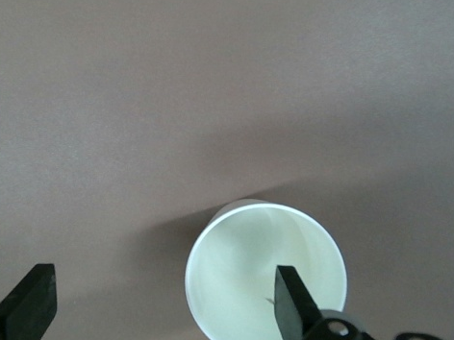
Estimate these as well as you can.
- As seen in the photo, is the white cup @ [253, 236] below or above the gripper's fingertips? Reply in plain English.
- In the photo, the white cup @ [253, 236] is above the gripper's fingertips.
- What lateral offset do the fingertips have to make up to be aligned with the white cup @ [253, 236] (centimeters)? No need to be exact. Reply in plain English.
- The TCP must translate sideways to align with the white cup @ [253, 236], by 5 cm to the right.
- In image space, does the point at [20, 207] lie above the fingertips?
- Yes.
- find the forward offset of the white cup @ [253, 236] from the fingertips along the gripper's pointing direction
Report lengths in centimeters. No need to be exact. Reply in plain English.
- The forward distance from the fingertips along the tool axis to the white cup @ [253, 236] is 9 cm.
